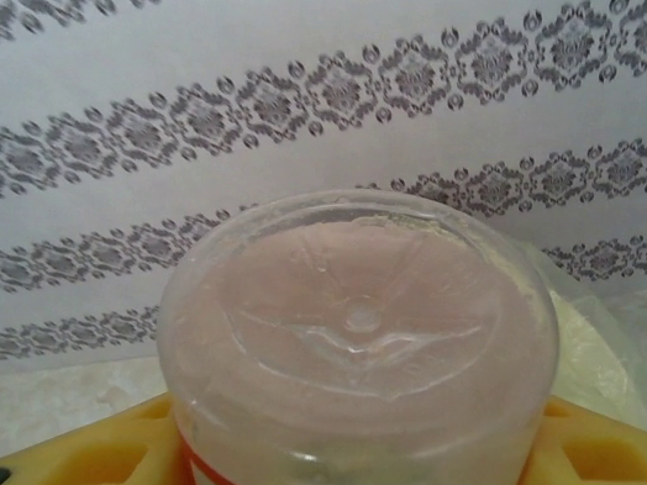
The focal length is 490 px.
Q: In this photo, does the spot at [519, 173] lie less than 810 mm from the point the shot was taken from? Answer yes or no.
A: Yes.
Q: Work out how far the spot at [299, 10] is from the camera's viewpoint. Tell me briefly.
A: Roughly 347 mm from the viewpoint.
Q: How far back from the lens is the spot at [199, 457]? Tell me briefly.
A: Estimated at 63 mm.
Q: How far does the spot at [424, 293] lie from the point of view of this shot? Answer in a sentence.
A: That's 78 mm.
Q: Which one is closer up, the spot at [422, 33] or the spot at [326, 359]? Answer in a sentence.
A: The spot at [326, 359] is in front.
